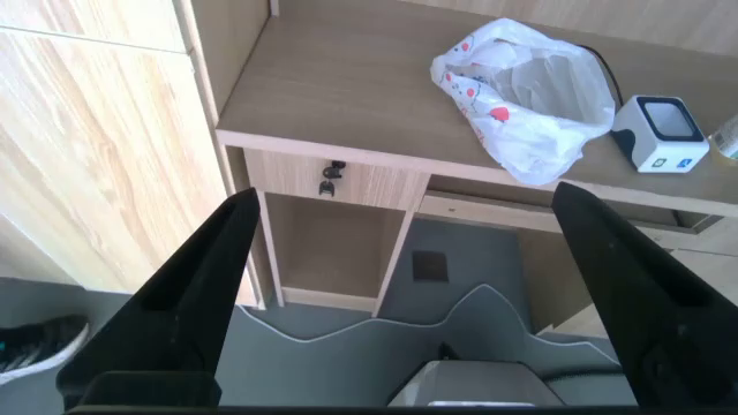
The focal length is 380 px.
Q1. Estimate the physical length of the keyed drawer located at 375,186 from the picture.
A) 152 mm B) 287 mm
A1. B

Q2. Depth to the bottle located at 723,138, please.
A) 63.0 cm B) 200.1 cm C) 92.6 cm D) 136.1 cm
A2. A

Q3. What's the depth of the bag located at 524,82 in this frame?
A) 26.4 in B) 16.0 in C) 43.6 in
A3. A

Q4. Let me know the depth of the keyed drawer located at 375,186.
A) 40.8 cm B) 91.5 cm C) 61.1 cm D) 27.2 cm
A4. C

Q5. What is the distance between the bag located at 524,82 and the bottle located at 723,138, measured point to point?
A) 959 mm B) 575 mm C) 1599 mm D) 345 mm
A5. D

